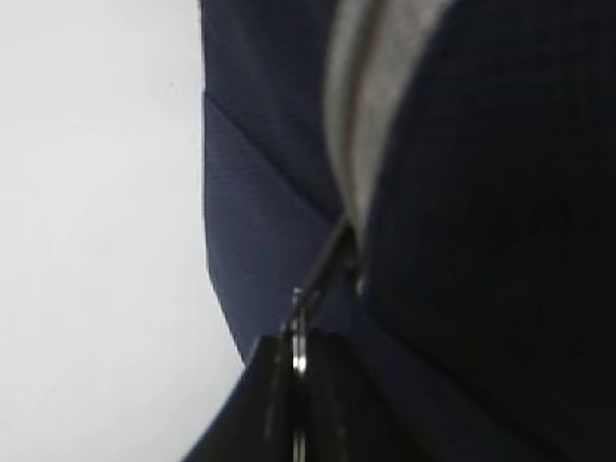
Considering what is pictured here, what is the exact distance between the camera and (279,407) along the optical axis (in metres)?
0.092

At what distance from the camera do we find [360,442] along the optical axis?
8.5cm

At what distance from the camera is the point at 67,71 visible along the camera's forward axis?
31.6cm

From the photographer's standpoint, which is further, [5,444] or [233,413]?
[5,444]

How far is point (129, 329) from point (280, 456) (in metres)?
0.156

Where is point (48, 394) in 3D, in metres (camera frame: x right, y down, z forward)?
(-0.076, 0.048, 0.214)

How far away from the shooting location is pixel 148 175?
0.275 m

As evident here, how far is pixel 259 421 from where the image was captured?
0.089 m

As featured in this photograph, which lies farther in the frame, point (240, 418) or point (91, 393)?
point (91, 393)

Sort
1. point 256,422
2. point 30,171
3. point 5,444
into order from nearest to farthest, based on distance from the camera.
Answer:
point 256,422
point 5,444
point 30,171

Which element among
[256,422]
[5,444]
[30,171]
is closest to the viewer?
[256,422]

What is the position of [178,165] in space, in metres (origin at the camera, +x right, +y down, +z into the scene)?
(-0.050, -0.025, 0.278)

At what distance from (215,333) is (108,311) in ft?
0.118

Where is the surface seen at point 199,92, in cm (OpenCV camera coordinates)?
(-4.6, -5.9, 30.7)

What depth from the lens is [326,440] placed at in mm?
86

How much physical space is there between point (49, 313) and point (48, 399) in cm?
3.1

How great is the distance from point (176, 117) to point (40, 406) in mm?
131

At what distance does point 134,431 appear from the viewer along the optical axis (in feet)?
0.676

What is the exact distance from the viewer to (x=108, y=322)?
9.09 inches

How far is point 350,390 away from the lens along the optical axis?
97 mm

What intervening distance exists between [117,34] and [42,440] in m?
0.198
